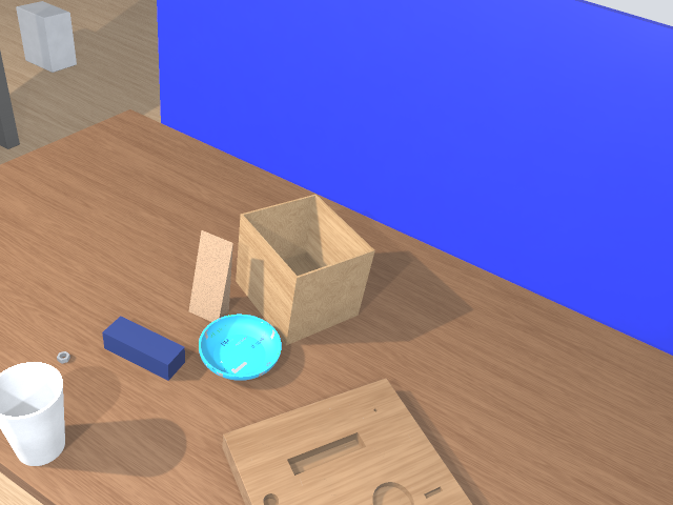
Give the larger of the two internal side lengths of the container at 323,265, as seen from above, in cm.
14 cm.
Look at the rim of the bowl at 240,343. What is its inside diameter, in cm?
10 cm.
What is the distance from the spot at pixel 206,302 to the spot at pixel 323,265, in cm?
20 cm.
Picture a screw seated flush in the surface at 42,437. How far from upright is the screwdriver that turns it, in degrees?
84 degrees.
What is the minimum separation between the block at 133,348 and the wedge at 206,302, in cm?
8 cm.
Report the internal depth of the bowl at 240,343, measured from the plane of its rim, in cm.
2 cm.
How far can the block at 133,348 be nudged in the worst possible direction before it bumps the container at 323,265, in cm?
13 cm.
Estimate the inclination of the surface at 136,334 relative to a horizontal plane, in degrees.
0 degrees.
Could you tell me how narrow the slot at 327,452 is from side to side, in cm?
2 cm.
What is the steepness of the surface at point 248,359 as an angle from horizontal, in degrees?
0 degrees.
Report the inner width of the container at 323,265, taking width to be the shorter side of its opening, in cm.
12 cm.
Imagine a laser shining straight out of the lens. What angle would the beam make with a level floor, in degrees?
39 degrees.
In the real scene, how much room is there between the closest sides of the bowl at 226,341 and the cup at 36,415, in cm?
17 cm.
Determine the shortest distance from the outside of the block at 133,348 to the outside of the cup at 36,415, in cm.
11 cm.
